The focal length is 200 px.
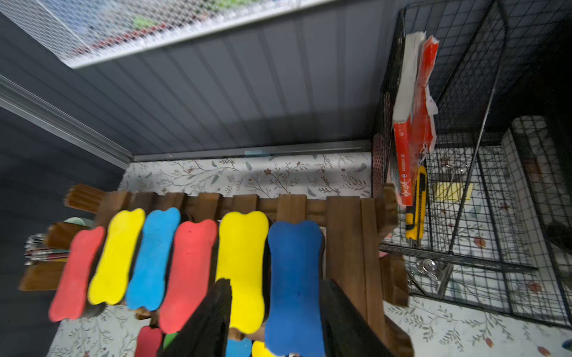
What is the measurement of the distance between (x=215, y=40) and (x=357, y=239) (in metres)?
0.321

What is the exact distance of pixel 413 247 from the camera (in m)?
0.348

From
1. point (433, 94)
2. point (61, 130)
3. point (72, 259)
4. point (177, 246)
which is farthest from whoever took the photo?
point (61, 130)

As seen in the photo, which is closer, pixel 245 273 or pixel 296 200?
pixel 245 273

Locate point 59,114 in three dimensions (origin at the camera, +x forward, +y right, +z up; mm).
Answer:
(515, -558, 144)

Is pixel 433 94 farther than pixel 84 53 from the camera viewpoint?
Yes

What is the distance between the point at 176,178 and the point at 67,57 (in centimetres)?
41.5

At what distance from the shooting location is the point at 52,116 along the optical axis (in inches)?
19.94

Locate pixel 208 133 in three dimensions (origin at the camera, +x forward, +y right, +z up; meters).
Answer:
(0.522, -0.175, 0.101)

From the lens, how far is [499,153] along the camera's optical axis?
37.3 cm

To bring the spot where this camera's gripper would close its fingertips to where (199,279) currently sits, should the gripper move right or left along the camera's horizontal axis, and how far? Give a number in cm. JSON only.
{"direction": "left", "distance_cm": 5.5}

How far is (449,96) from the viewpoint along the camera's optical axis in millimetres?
340

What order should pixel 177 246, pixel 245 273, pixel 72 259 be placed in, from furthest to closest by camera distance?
1. pixel 72 259
2. pixel 177 246
3. pixel 245 273

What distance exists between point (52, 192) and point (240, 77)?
585 mm

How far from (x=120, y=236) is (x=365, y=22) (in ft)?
1.155

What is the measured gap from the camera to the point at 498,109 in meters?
0.348

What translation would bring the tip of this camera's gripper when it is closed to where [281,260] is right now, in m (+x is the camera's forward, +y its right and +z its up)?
(0.036, 0.003, -0.002)

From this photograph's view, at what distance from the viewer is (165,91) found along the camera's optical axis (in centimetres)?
41.2

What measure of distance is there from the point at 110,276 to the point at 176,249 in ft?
0.211

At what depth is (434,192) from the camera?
0.377 m

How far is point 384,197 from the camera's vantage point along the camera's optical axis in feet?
0.398

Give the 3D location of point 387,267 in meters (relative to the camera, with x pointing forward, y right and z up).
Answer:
(0.113, 0.063, -0.049)

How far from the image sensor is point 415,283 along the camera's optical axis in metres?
0.324

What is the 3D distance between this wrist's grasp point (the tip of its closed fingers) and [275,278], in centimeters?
3.5

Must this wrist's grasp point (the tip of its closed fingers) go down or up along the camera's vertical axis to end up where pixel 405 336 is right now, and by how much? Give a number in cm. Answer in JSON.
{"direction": "down", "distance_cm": 2.7}

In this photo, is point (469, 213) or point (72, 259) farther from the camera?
point (469, 213)

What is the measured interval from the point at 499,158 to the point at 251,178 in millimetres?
501
